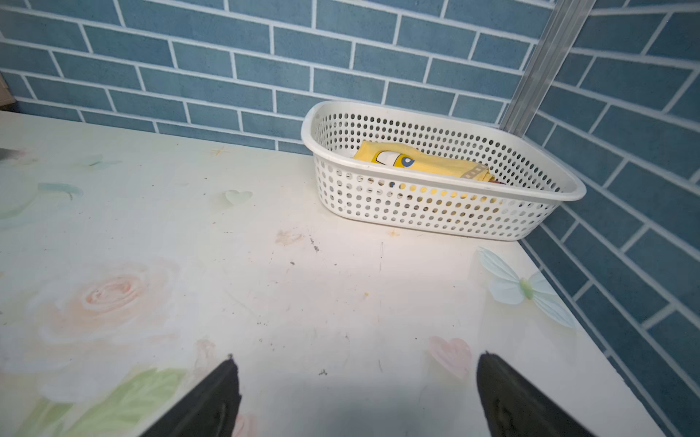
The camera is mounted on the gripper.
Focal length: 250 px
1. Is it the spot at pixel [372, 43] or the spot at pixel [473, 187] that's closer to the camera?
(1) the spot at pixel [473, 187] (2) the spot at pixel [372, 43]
(1)
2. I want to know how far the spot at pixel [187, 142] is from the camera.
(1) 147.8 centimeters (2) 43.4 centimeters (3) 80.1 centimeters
(2)
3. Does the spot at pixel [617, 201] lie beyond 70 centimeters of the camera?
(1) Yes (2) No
(2)
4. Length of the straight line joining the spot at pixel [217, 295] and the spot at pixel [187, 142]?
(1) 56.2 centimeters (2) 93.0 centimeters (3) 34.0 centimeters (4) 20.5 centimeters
(3)
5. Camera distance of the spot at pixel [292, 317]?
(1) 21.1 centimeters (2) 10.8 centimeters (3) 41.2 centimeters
(1)
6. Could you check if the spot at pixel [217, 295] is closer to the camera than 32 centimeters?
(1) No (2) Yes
(2)
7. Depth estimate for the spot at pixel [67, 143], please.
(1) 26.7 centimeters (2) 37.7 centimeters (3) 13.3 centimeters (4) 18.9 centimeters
(2)
